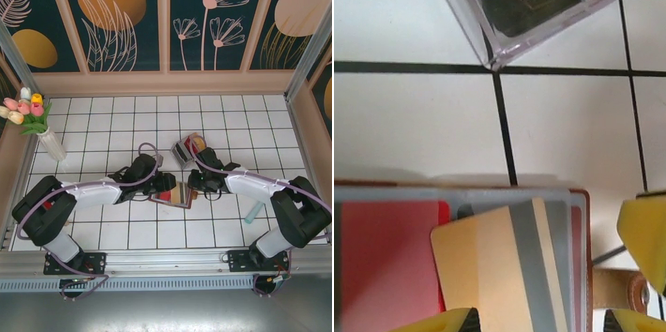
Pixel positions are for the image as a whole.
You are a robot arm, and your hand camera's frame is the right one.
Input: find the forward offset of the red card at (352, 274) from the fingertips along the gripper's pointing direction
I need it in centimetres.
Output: About 1.9 centimetres.
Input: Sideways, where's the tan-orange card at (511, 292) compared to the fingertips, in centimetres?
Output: 1.1 centimetres to the left, more or less.
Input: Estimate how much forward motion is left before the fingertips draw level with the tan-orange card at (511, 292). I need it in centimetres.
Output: About 4.2 centimetres, forward only.
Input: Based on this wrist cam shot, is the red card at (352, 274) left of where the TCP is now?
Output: yes
